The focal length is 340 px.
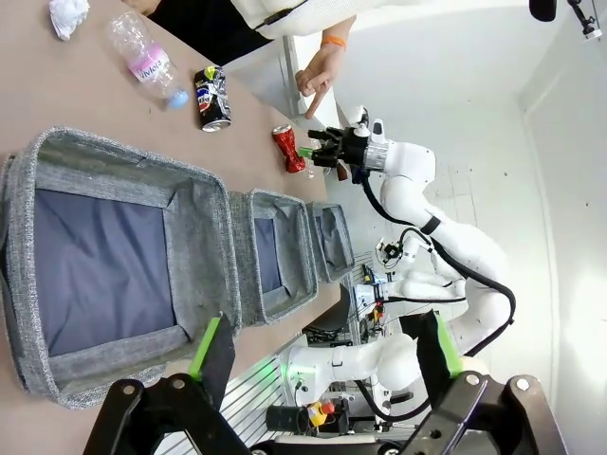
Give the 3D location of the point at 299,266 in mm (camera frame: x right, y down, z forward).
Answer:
(-20, 78, 784)

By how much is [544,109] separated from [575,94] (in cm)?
63.7

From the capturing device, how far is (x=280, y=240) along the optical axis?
0.78 m

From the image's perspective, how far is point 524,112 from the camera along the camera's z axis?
3067 mm

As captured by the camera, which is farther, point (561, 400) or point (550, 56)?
point (561, 400)

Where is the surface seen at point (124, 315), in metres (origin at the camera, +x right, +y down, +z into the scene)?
(-0.210, 0.094, 0.347)

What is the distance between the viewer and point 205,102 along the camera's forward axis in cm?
54.6

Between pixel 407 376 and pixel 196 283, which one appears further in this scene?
pixel 407 376

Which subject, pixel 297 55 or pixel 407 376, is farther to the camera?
pixel 297 55

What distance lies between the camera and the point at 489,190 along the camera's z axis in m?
3.41

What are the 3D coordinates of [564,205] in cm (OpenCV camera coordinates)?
(244.7, -26.3, 262.2)

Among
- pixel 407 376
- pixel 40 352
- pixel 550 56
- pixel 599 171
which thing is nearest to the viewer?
pixel 40 352

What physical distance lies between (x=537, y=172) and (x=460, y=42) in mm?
1880

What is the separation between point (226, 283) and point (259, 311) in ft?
0.31

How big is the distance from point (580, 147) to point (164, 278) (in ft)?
9.98

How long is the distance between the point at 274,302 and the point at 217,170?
30.1cm

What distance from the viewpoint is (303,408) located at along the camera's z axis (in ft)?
3.09

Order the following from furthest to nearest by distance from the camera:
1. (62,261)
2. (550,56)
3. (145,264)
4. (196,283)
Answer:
(550,56) → (196,283) → (145,264) → (62,261)

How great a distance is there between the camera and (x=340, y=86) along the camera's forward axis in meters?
2.96

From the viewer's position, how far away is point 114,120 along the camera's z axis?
37.2cm

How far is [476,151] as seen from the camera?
3.44 m

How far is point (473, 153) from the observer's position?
3455 mm

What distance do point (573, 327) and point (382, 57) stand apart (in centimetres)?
313.9
